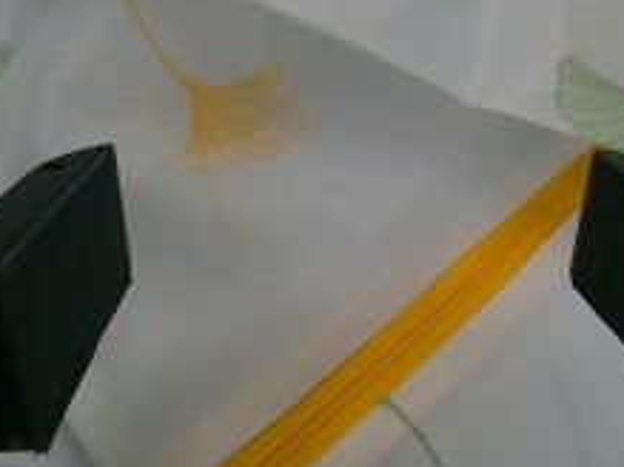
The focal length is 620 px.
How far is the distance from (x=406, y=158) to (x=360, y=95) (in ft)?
0.075

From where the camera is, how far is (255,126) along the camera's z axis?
0.593 feet

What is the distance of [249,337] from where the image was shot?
15.8 centimetres

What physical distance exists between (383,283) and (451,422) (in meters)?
0.039

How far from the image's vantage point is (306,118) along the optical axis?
0.181 metres

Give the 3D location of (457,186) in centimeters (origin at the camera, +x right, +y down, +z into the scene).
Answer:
(4.3, -1.4, 18.3)

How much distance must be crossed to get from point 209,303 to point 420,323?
0.055 m

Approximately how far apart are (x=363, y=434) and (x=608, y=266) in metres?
0.076

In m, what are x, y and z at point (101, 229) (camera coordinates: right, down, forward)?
(-0.032, -0.001, 0.093)

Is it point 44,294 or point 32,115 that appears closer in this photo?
point 44,294

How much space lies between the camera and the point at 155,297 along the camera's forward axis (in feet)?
0.527

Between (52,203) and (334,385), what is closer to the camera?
(52,203)

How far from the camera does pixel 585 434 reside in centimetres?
15.2

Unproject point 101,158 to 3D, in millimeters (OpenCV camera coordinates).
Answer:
(-32, -12, 94)

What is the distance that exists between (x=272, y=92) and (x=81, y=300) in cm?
10.9

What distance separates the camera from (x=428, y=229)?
0.177 metres

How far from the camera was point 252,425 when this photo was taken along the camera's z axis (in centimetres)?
14.8

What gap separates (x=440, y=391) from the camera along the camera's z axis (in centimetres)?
15.7

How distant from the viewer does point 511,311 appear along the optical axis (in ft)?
0.555

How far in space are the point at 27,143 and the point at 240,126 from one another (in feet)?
0.197

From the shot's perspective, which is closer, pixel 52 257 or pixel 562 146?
pixel 52 257
